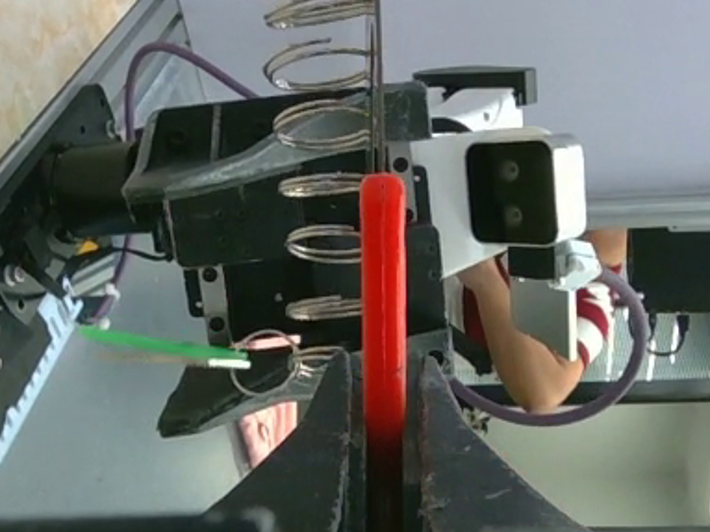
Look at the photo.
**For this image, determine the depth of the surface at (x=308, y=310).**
about 31.8 centimeters

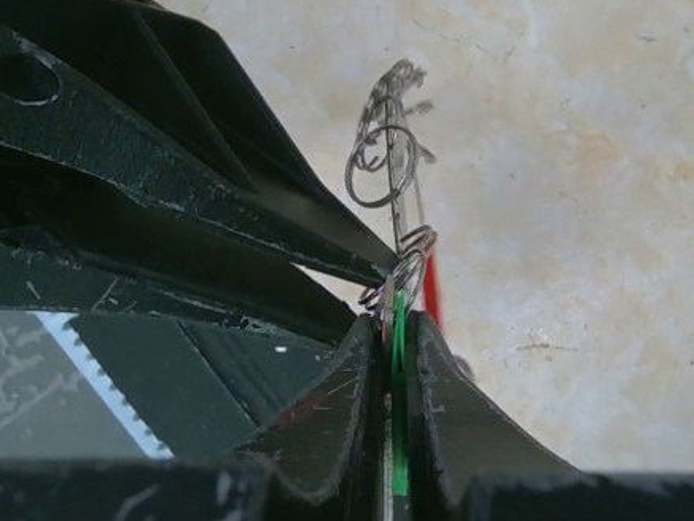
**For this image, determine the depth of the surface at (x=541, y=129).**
about 35.2 centimeters

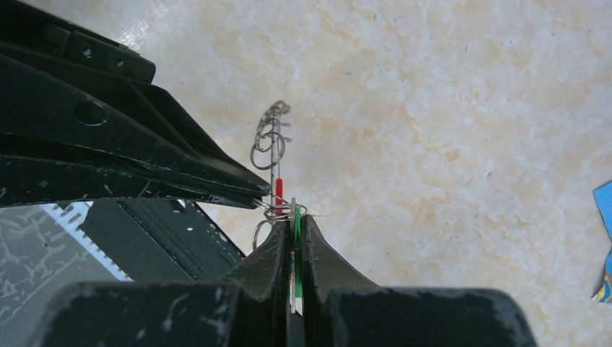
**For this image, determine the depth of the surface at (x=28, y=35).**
about 11.3 centimeters

